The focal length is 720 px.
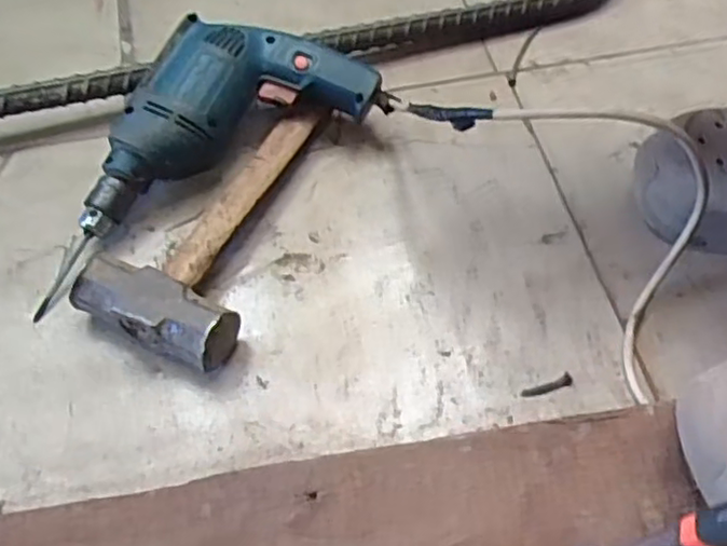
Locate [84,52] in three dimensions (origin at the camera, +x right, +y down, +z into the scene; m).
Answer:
(-0.278, -0.220, 0.714)

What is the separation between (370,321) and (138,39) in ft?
1.328

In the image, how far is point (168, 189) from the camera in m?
0.617

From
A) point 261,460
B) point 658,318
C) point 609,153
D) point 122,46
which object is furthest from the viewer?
point 122,46

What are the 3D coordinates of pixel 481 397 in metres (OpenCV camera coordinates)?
(0.086, 0.091, 0.521)

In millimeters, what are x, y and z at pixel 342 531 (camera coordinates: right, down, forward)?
(-11, 141, 391)

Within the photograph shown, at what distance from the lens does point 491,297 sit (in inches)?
22.20

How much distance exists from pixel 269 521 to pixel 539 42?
546 mm

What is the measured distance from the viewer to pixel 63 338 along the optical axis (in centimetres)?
54.1

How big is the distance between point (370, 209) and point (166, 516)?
12.07 inches

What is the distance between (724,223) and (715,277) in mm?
46

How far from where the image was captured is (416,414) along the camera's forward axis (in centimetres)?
51.2

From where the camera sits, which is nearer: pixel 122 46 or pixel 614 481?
pixel 614 481

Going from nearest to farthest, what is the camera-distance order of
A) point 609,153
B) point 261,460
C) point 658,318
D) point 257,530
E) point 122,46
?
1. point 257,530
2. point 261,460
3. point 658,318
4. point 609,153
5. point 122,46

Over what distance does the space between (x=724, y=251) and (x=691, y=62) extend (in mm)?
231

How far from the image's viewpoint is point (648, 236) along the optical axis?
1.936 ft

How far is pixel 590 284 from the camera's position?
57.0 cm

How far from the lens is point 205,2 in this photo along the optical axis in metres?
0.758

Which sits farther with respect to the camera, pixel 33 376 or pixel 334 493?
pixel 33 376

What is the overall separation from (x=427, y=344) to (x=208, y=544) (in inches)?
8.83

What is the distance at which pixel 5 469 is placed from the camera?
0.489m

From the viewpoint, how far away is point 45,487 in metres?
0.484

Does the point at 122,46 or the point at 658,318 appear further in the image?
the point at 122,46
